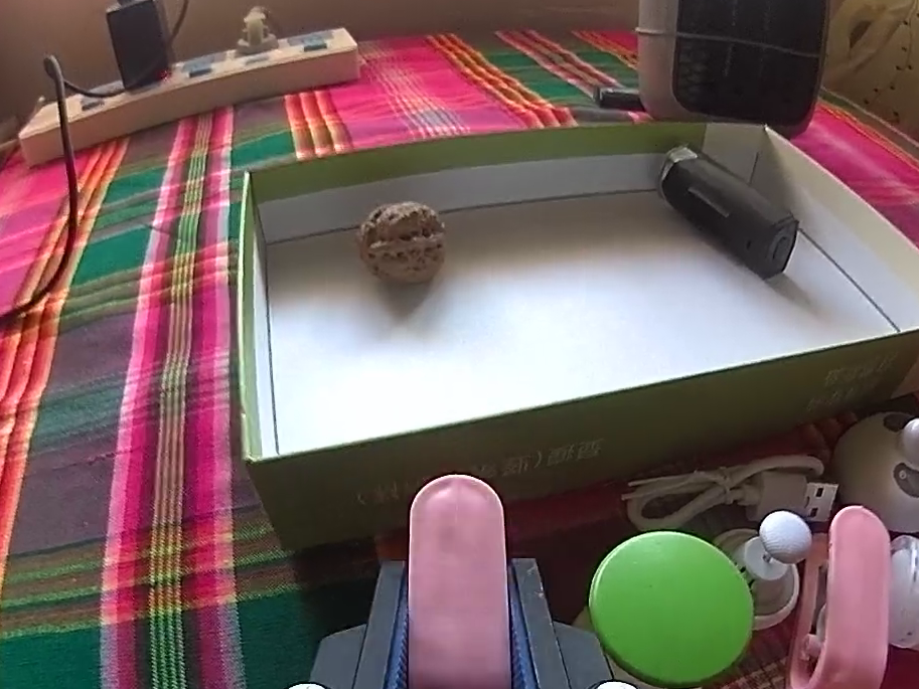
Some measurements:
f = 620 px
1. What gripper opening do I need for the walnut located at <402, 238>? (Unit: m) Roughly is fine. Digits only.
0.03
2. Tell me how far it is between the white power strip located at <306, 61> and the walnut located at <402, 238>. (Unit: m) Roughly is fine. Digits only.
0.26
